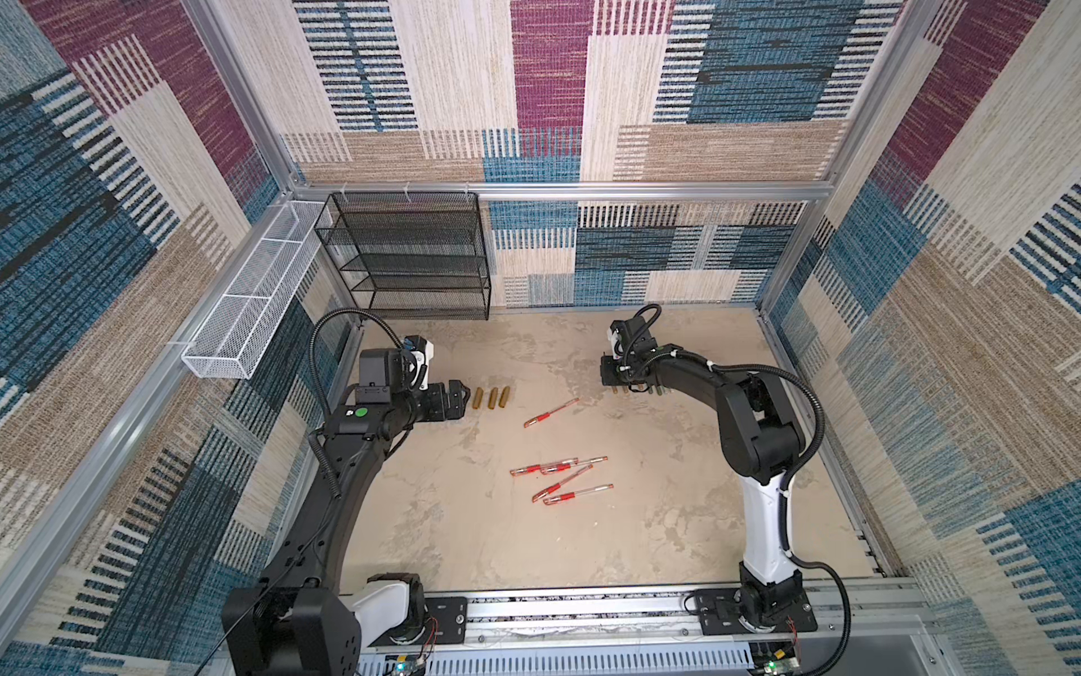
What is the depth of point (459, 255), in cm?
112.2
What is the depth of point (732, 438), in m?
0.59
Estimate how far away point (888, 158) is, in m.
0.81
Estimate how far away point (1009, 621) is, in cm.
62.4
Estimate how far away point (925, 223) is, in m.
0.73
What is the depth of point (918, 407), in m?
0.76
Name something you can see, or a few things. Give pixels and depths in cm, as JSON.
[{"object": "red gel pen", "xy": [562, 465], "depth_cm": 93.5}, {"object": "red gel pen", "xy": [541, 470], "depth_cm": 92.1}, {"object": "red gel pen diagonal", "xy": [553, 488], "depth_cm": 90.2}, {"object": "white wire mesh basket", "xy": [228, 341], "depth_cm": 71.3}, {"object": "black wire mesh shelf", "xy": [426, 253], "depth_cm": 111.4}, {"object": "red gel pen bottom", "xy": [560, 497], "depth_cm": 88.8}]
